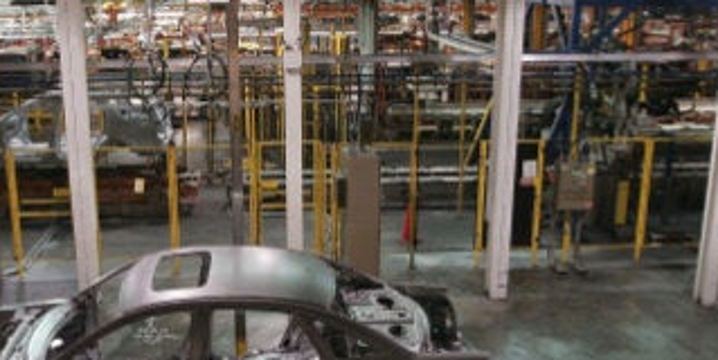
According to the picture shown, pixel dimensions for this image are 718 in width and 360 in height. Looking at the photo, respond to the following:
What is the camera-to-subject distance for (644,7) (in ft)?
34.7

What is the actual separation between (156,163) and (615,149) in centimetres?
710

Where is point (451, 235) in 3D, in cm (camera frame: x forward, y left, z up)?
(1162, -137, -85)

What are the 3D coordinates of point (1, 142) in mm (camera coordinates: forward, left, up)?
(12030, 6041, 634)

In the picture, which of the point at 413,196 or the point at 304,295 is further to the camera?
the point at 413,196

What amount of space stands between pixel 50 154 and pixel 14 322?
6.96m

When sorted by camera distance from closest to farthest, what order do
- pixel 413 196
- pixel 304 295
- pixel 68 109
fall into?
1. pixel 304 295
2. pixel 68 109
3. pixel 413 196

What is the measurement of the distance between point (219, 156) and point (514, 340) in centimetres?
919

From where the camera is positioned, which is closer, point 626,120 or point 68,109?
point 68,109

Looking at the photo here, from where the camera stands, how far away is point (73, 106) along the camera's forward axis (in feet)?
25.3

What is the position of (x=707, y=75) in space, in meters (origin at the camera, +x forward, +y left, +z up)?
(10.68, -4.61, 1.38)

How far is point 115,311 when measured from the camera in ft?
14.4

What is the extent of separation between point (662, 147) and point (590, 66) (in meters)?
2.81

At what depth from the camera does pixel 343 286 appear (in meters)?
5.45

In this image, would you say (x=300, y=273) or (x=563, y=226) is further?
(x=563, y=226)

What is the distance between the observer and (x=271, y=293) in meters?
4.38

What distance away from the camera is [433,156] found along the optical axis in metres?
15.6

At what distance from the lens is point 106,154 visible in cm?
1195

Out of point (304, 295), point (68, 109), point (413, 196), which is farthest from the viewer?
point (413, 196)

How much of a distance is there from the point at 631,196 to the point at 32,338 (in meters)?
9.87

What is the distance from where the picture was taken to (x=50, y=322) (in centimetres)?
487

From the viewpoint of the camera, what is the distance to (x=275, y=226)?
465 inches

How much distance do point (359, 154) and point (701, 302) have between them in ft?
14.2
